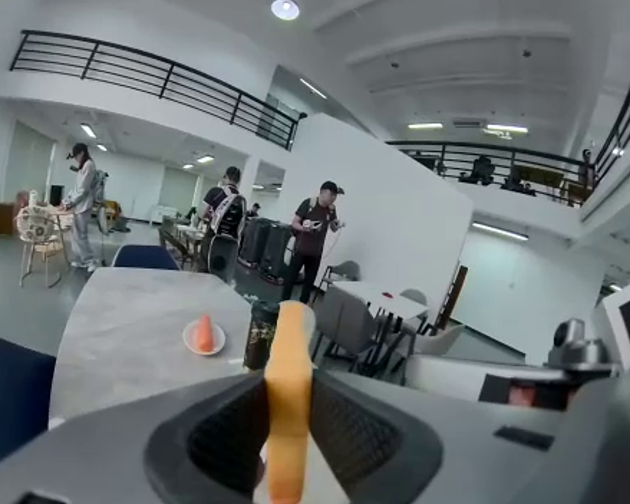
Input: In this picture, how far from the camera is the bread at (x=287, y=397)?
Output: approximately 0.09 m
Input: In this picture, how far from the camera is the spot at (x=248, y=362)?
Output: approximately 0.50 m
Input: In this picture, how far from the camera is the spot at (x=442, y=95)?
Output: approximately 4.84 m
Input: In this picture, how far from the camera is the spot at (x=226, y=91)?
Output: approximately 3.51 m
